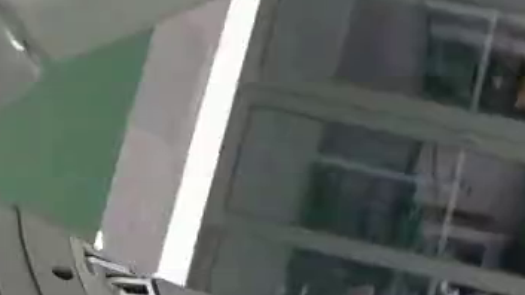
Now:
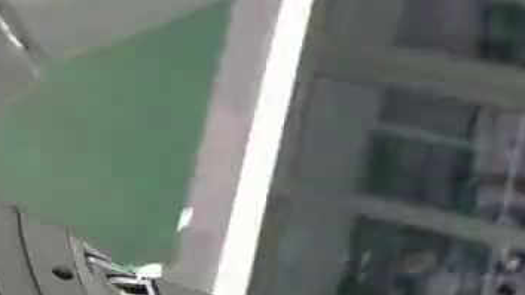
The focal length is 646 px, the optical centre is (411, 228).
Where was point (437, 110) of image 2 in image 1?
[377, 145]
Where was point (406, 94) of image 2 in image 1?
[347, 128]
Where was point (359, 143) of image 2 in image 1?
[298, 175]
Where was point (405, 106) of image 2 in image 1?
[345, 140]
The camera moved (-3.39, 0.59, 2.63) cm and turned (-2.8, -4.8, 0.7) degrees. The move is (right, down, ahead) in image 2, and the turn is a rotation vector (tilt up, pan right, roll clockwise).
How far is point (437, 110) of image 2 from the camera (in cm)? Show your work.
Match in image 1: (377, 145)
Lens distortion: small
Corrected for the turn = (377, 145) rotated by (2.8, 4.8, -0.7) degrees = (430, 113)
Disparity in x = 430 - 437 = -7 px, too small to triangulate
Depth by eye ≈ 304.9 cm
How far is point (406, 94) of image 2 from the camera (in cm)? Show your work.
Match in image 1: (347, 128)
Lens distortion: small
Corrected for the turn = (347, 128) rotated by (2.8, 4.8, -0.7) degrees = (400, 96)
Disparity in x = 400 - 406 = -6 px, too small to triangulate
Depth by eye ≈ 306.4 cm
